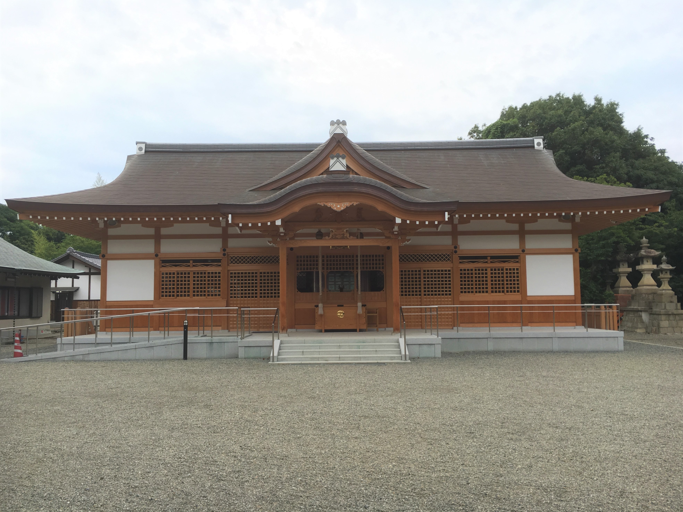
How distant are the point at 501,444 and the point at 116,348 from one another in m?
8.98

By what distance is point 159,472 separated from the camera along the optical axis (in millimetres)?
3952

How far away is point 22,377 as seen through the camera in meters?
8.38

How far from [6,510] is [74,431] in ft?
6.14

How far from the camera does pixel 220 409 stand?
6.02m

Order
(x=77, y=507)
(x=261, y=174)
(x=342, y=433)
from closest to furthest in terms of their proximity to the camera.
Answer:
(x=77, y=507)
(x=342, y=433)
(x=261, y=174)

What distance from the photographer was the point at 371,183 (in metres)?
10.5

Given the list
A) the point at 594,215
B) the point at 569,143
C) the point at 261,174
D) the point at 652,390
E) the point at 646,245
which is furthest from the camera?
the point at 569,143

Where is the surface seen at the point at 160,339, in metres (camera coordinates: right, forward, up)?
(-4.21, 10.92, -1.95)

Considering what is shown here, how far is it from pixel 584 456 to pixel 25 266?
66.3ft

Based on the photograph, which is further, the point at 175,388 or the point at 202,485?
the point at 175,388

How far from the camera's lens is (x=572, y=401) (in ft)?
20.6

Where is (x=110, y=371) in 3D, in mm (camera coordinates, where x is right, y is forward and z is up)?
(-4416, 8977, -2208)

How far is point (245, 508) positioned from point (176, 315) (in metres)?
9.96

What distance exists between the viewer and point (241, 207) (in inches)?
425

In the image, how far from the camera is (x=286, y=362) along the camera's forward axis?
9555 mm

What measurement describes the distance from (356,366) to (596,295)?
1648cm

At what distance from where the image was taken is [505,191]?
511 inches

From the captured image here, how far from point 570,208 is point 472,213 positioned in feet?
7.90

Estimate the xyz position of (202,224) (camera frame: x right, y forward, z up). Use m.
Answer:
(-3.79, 12.80, 0.86)

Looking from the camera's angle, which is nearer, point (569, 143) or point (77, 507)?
point (77, 507)

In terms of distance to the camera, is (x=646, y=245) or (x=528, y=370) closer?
(x=528, y=370)

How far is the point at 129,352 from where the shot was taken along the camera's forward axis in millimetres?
10657
